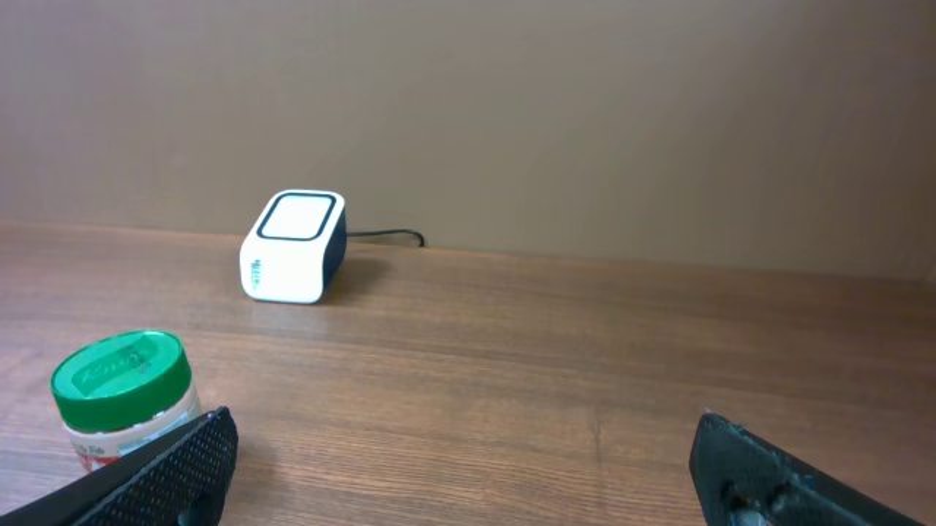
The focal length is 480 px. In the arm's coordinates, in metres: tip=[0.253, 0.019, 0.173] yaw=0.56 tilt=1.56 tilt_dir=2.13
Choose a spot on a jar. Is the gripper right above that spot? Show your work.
Jar: pixel (125, 395)
Going straight down, the gripper lands: below the picture
Gap right in the picture ~ -0.178 m
Gap up in the picture ~ 0.123 m
Picture right, in the arm's axes = (cos(yaw), sin(yaw)) = (cos(0.56), sin(0.56)) = (0.847, 0.531)
Picture up, in the arm's axes = (-sin(yaw), cos(yaw)) = (-0.531, 0.847)
Move = gap right * picture right + gap up * picture up = -0.178 * (0.847, 0.531) + 0.123 * (-0.531, 0.847) = (-0.216, 0.010) m
Target = tip + move = (0.253, 0.019) + (-0.216, 0.010) = (0.037, 0.029) m
Length of the move = sqrt((-0.216)**2 + 0.010**2) = 0.216 m
Lined up (within 0.02 m)? 0.216 >= 0.02, so no
